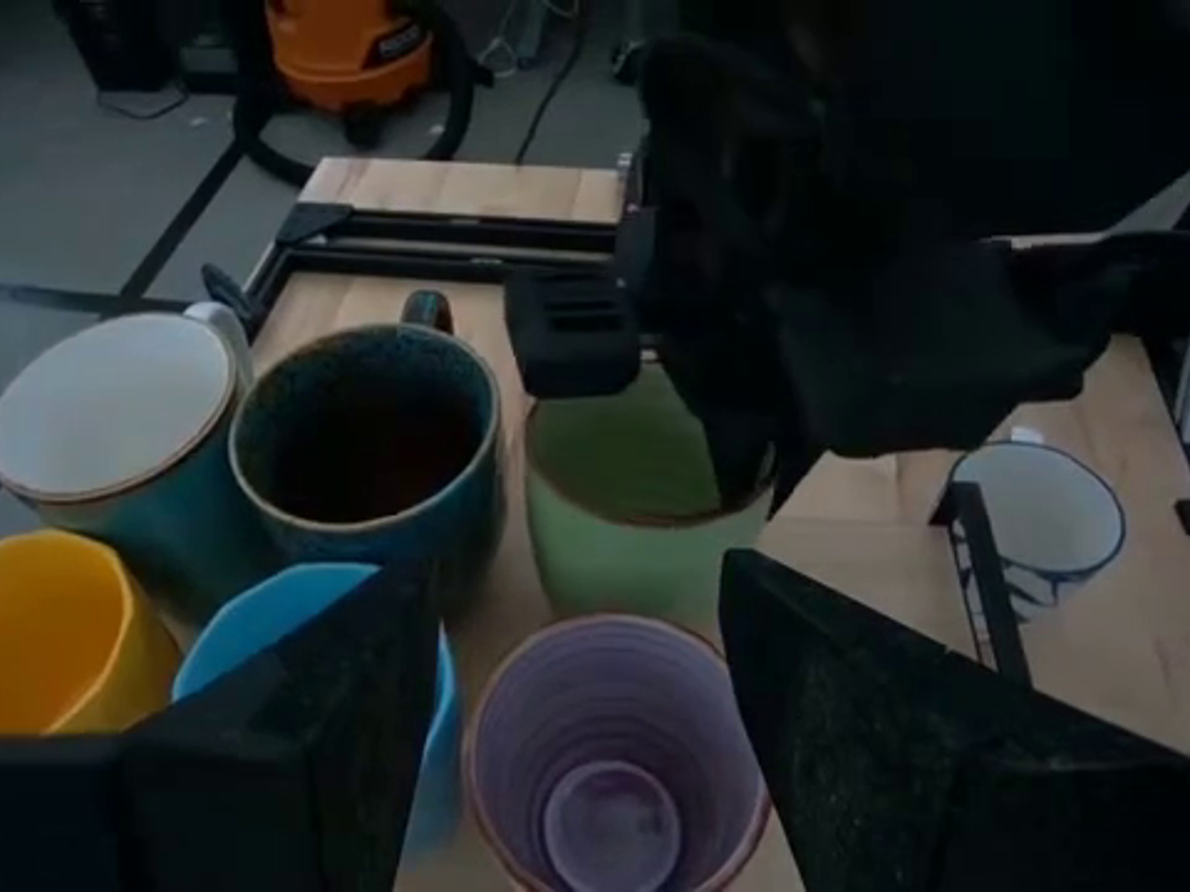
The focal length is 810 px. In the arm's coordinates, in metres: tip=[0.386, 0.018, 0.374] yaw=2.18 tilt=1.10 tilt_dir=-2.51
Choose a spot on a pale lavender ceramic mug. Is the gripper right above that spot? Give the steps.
Pale lavender ceramic mug: pixel (618, 794)
Going straight down, the gripper lands: below the picture
Offset right in the picture ≈ 0.011 m
Offset up in the picture ≈ 0.046 m
Picture right, in the arm's axes = (cos(yaw), sin(yaw)) = (cos(2.18), sin(2.18)) = (-0.572, 0.820)
Picture up, in the arm's axes = (-sin(yaw), cos(yaw)) = (-0.820, -0.572)
Move = offset right · picture right + offset up · picture up = 0.011 · (-0.572, 0.820) + 0.046 · (-0.820, -0.572) = (-0.044, -0.017) m
Goal = tip + move = (0.386, 0.018) + (-0.044, -0.017) = (0.342, 0.001) m
Distance to move = √((-0.044)² + (-0.017)²) = 0.047 m
Lined up (within 0.02 m)? 0.047 ≥ 0.02, so no
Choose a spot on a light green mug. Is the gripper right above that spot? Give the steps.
Light green mug: pixel (633, 531)
Going straight down, the gripper lands: below the picture
Offset right in the picture ≈ 0.018 m
Offset up in the picture ≈ 0.094 m
Picture right, in the arm's axes = (cos(yaw), sin(yaw)) = (cos(2.18), sin(2.18)) = (-0.572, 0.820)
Picture up, in the arm's axes = (-sin(yaw), cos(yaw)) = (-0.820, -0.572)
Move = offset right · picture right + offset up · picture up = 0.018 · (-0.572, 0.820) + 0.094 · (-0.820, -0.572) = (-0.087, -0.039) m
Goal = tip + move = (0.386, 0.018) + (-0.087, -0.039) = (0.299, -0.021) m
Distance to move = √((-0.087)² + (-0.039)²) = 0.095 m
Lined up (within 0.02 m)? 0.095 ≥ 0.02, so no
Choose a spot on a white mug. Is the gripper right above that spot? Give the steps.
White mug: pixel (1057, 521)
Going straight down, the gripper lands: below the picture
Offset right in the picture ≈ 0.258 m
Offset up in the picture ≈ 0.200 m
Picture right, in the arm's axes = (cos(yaw), sin(yaw)) = (cos(2.18), sin(2.18)) = (-0.572, 0.820)
Picture up, in the arm's axes = (-sin(yaw), cos(yaw)) = (-0.820, -0.572)
Move = offset right · picture right + offset up · picture up = 0.258 · (-0.572, 0.820) + 0.200 · (-0.820, -0.572) = (-0.312, 0.097) m
Goal = tip + move = (0.386, 0.018) + (-0.312, 0.097) = (0.074, 0.115) m
Distance to move = √((-0.312)² + 0.097²) = 0.327 m
Lined up (within 0.02 m)? 0.327 ≥ 0.02, so no
